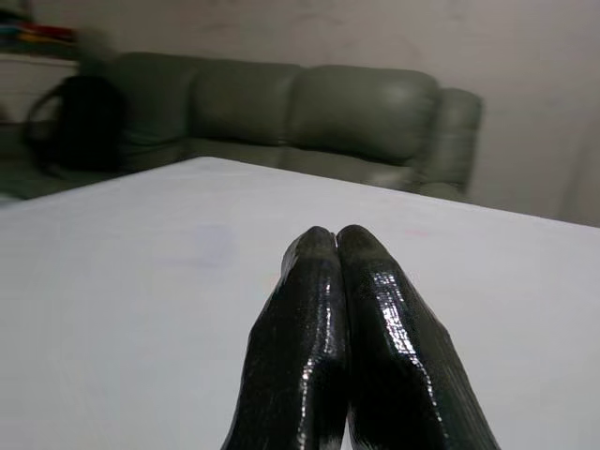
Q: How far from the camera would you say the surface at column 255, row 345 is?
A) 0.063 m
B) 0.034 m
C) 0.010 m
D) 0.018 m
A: A
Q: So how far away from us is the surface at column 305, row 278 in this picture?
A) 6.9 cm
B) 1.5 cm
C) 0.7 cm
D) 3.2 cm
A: A
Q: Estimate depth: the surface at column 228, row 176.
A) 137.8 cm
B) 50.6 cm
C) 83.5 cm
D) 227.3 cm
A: C
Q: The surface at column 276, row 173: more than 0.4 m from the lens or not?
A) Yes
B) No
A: A
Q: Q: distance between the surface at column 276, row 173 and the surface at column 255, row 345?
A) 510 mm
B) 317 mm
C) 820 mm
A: C
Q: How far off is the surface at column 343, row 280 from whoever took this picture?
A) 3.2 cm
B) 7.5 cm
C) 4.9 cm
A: B
